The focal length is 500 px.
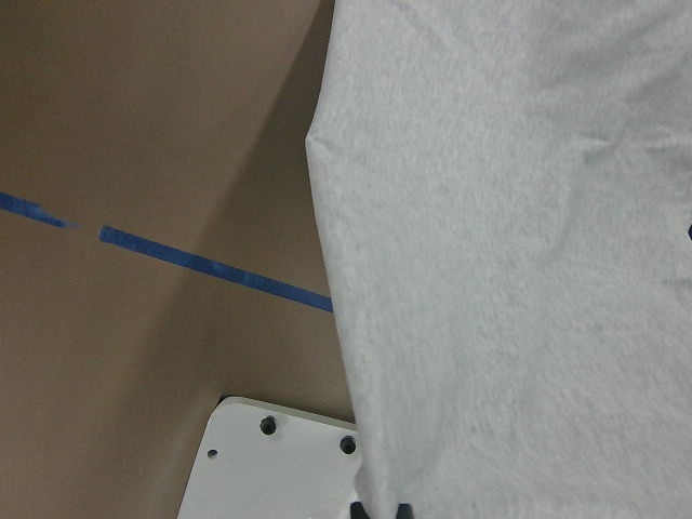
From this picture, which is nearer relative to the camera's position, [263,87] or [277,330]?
[263,87]

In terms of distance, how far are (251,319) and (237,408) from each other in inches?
2.44

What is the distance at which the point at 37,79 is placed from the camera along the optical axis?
0.309 metres

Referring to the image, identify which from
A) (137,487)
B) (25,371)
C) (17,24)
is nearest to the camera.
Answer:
(17,24)

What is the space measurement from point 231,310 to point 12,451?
0.168 m

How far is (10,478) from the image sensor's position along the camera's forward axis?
12.95 inches

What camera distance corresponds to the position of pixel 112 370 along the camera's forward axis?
338mm

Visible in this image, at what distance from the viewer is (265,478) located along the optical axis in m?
0.355

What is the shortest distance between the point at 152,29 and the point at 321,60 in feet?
0.356

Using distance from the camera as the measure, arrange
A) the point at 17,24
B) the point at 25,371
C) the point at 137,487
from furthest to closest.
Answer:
the point at 137,487 > the point at 25,371 > the point at 17,24

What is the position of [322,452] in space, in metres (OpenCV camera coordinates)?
(-0.017, 0.137, 0.363)

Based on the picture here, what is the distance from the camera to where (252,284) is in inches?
13.74

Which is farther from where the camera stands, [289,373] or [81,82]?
[289,373]

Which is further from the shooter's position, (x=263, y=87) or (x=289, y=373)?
(x=289, y=373)

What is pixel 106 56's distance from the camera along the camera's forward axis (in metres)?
0.315

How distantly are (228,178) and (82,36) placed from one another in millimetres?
122

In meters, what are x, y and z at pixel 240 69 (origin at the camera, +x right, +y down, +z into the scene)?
(-0.070, -0.127, 0.331)

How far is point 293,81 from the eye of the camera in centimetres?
33.9

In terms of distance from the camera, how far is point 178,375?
0.348 metres

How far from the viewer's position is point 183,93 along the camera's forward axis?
0.326 meters

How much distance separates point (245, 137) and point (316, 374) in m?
0.174

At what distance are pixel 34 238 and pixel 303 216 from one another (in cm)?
17.1

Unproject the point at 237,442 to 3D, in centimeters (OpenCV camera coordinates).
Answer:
(-7.6, 12.6, 35.0)
